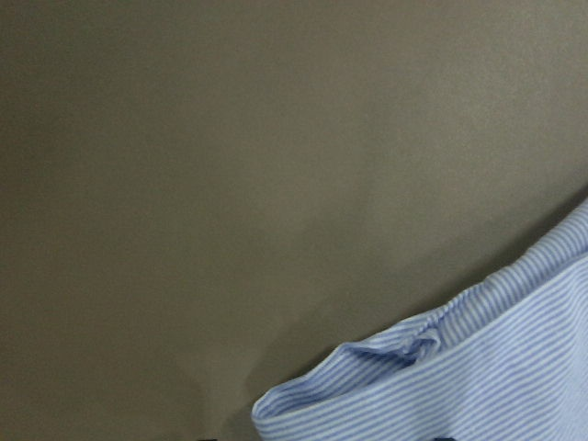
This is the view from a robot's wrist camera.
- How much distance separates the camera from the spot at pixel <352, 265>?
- 0.166 meters
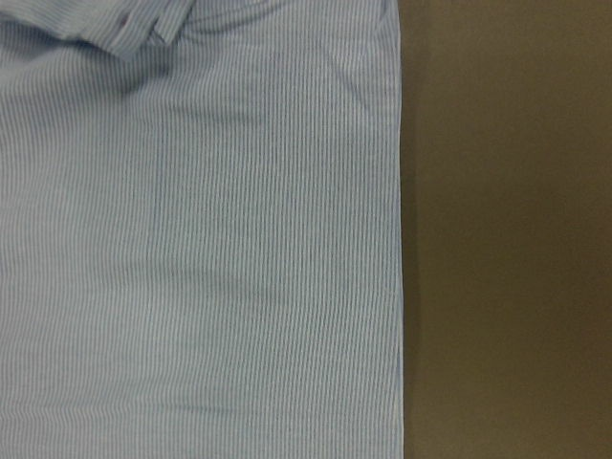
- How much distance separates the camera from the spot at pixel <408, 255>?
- 0.268 meters
